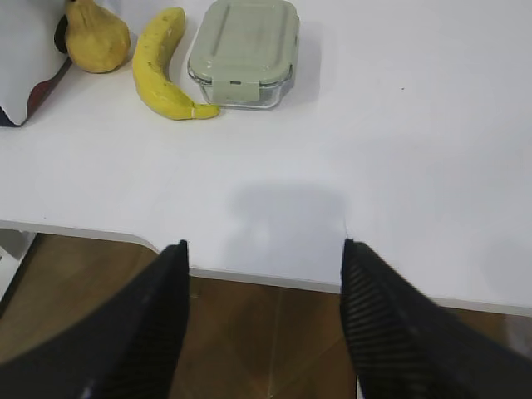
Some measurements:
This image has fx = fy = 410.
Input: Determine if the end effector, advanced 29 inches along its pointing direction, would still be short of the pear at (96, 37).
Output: Nope
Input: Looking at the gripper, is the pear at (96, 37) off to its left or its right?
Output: Left
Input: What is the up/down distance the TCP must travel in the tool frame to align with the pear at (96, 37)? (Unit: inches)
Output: 1.3 inches up
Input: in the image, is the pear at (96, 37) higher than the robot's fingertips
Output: Yep
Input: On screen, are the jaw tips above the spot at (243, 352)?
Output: Yep
